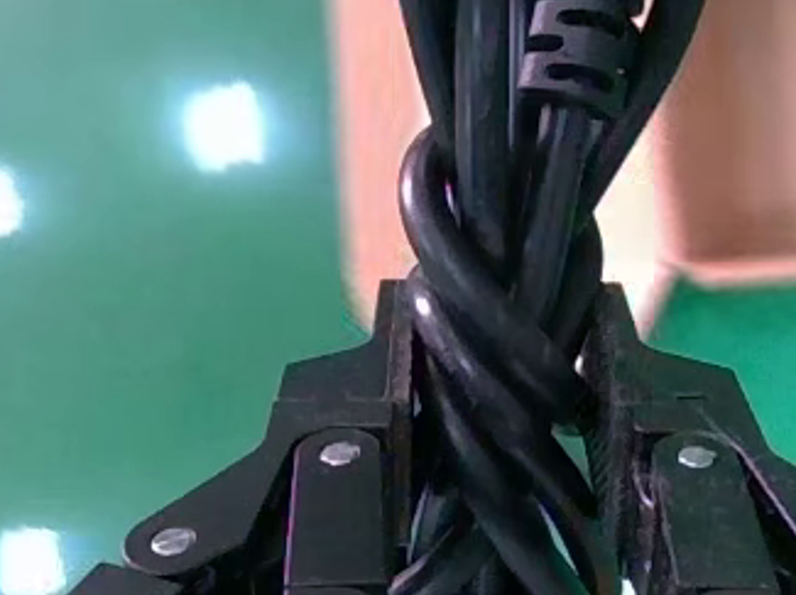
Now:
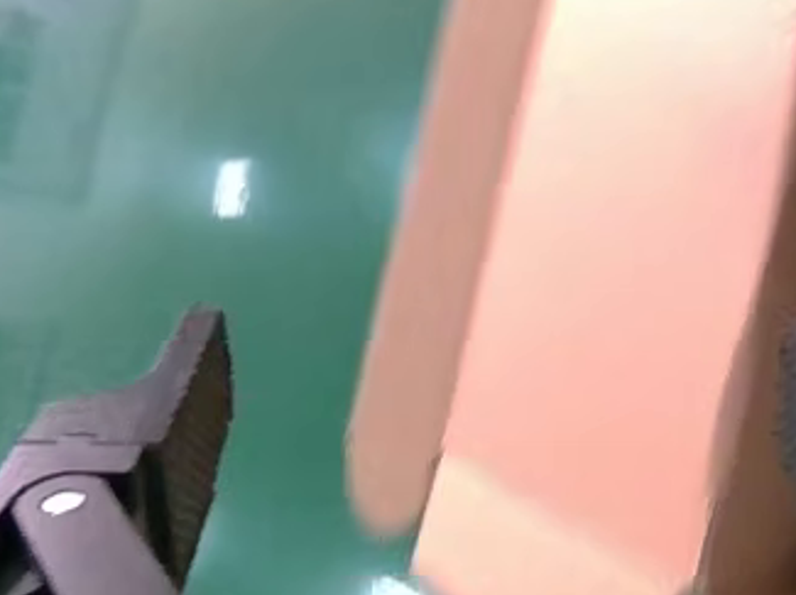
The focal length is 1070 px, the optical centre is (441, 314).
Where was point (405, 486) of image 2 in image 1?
hidden
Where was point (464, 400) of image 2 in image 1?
hidden
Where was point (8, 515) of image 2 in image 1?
on the gripper
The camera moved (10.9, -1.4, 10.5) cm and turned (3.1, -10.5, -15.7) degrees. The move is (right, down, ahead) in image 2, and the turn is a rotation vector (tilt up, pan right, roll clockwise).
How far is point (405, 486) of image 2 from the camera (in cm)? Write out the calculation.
Match in image 1: hidden, so can't triangulate
Estimated depth ≈ 45.3 cm
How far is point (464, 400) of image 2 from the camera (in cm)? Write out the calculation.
Match in image 1: hidden, so can't triangulate
Estimated depth ≈ 42.8 cm
